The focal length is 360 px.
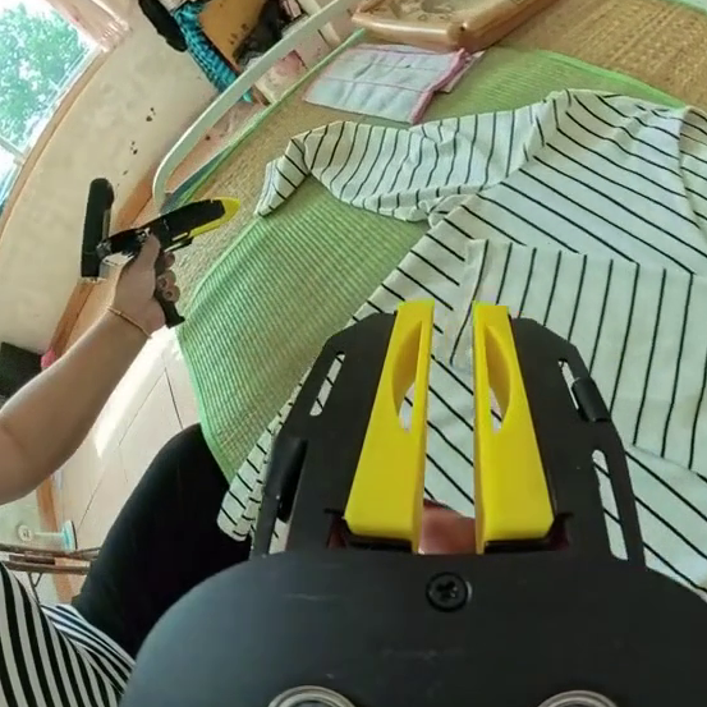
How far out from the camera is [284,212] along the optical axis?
66.0cm

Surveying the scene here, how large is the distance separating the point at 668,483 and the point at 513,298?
0.266 m

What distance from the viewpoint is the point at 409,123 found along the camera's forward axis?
53.8 centimetres

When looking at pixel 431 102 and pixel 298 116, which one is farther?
pixel 298 116

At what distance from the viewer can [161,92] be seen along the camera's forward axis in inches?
92.04

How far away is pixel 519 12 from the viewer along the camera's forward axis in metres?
0.420

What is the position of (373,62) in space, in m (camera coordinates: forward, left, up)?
(0.628, -0.006, 0.624)

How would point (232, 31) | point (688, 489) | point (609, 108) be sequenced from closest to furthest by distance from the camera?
point (688, 489) < point (609, 108) < point (232, 31)

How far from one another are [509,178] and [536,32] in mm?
379

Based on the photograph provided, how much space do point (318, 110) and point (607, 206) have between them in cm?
65.3

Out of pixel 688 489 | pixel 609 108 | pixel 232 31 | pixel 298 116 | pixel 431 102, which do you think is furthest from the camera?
pixel 232 31

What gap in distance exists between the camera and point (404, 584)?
49 mm

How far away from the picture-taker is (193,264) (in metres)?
0.801

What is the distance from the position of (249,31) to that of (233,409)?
8.210 feet

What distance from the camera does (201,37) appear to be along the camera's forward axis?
1701 millimetres

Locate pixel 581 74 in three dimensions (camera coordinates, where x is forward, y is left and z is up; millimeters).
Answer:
(374, -329, 439)

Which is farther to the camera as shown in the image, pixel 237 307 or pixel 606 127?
pixel 237 307

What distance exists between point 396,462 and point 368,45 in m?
0.937

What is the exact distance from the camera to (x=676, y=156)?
0.895 ft

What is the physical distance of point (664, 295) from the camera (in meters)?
0.277

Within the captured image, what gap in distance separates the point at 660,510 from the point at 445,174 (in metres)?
0.506

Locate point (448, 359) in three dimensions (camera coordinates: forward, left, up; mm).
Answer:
(411, -109, -8)

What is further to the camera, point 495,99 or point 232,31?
point 232,31
